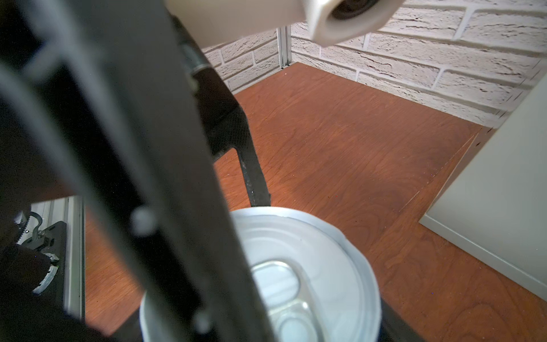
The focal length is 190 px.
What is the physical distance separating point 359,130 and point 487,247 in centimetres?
25.2

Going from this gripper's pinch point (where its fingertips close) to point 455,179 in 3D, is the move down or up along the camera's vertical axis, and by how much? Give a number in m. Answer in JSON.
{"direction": "up", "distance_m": 0.037}

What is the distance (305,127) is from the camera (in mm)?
443

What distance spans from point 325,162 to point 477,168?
20.3 centimetres

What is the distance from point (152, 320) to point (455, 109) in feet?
1.910

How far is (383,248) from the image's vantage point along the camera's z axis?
0.844ft

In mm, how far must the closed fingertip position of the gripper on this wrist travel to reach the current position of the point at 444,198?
253

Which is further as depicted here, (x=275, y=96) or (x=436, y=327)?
(x=275, y=96)

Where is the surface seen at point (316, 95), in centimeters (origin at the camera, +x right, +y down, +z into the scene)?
(14.8, -18.4, 52.4)

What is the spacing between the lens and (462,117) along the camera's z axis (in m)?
0.400

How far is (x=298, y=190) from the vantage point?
1.106 ft

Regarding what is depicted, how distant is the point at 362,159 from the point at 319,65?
412 mm

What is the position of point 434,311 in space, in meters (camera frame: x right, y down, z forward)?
(0.190, 0.149, 0.209)

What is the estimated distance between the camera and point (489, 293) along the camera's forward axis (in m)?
0.211

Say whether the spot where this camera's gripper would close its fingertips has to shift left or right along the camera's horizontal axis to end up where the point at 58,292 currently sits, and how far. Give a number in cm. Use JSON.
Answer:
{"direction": "left", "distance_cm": 30.6}

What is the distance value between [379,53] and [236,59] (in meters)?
0.418

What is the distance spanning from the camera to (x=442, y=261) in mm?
236

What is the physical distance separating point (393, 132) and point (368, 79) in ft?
0.695

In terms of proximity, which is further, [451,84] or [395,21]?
[395,21]

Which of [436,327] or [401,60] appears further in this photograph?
[401,60]

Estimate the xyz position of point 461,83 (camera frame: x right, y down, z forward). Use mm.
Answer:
(396, -154, 379)

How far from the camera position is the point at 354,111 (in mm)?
453

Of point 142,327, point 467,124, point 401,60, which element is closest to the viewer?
point 142,327

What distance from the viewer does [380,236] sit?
0.267 m

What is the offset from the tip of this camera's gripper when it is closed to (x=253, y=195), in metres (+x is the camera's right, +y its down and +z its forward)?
(-0.004, -0.035, 0.014)

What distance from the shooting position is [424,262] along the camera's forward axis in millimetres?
239

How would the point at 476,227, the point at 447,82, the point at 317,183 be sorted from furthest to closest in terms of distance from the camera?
the point at 447,82
the point at 317,183
the point at 476,227
